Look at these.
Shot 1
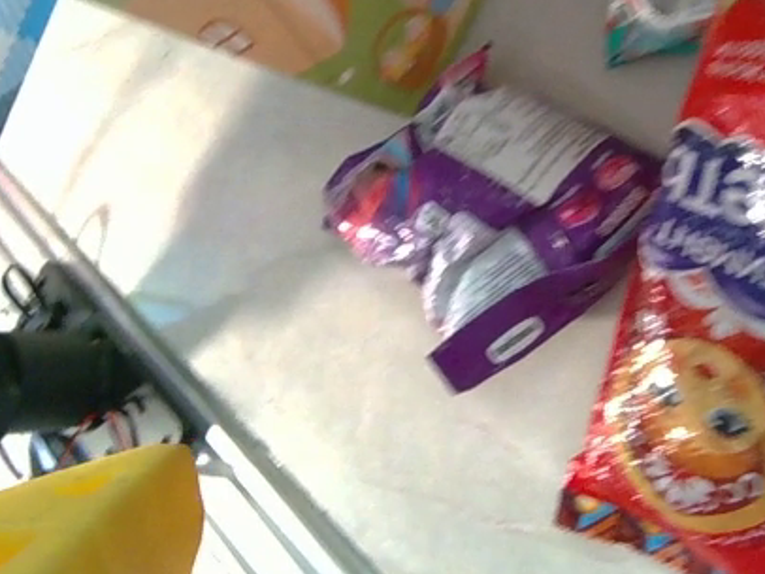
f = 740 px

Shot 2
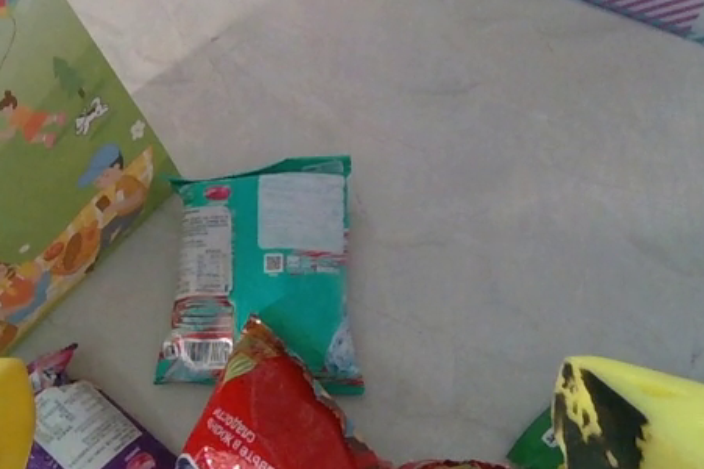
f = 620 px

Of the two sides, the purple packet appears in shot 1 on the right.
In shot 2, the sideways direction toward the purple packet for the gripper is left.
